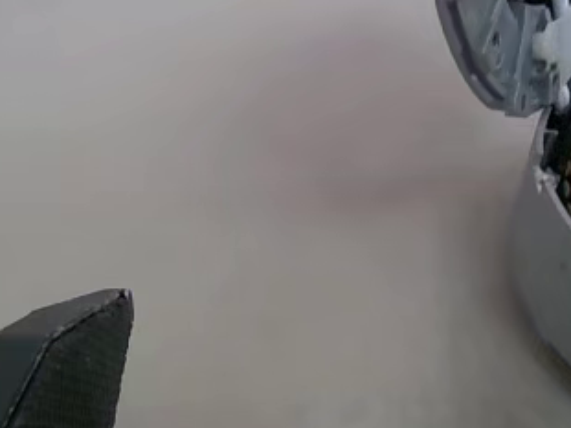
Q: how far away is pixel (316,241) from the camera in this shot
Give it in m.
A: 0.132 m.
Q: How much distance separates the camera from pixel (489,43)? Give it in m.
A: 0.098 m.
Q: Tell me by how much pixel (386,197) is farther from the camera than pixel (382,419). Give it in m.
A: 0.036 m.
